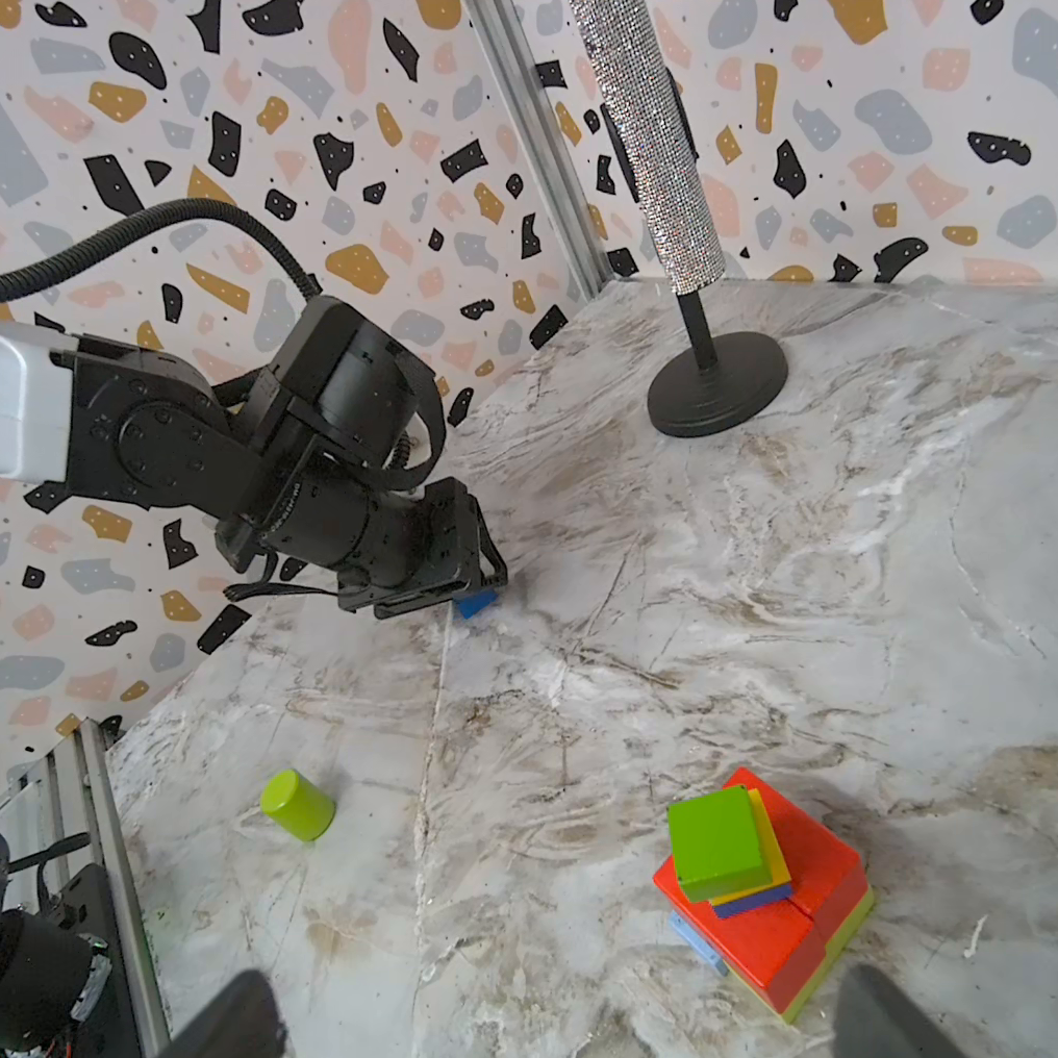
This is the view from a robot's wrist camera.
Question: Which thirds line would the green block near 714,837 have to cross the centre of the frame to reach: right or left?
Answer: left

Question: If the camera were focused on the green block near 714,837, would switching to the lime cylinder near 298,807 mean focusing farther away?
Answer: yes

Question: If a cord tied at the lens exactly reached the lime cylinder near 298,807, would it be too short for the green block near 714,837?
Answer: no

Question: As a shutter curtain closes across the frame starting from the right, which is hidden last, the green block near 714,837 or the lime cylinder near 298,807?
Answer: the lime cylinder

